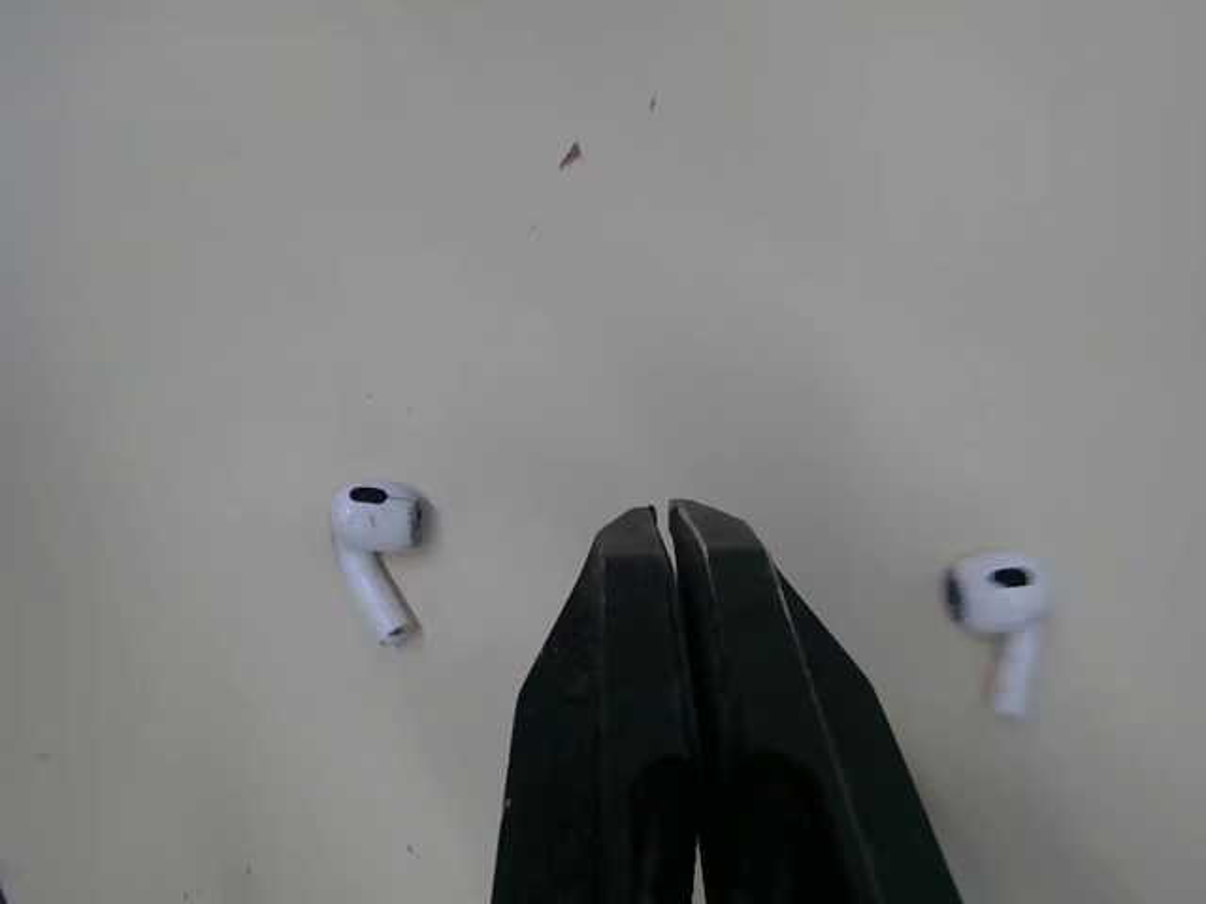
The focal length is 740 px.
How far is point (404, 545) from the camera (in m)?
0.152
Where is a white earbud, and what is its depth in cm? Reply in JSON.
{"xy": [374, 513], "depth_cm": 15.4}
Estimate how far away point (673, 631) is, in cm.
6.9
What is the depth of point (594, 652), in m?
0.067
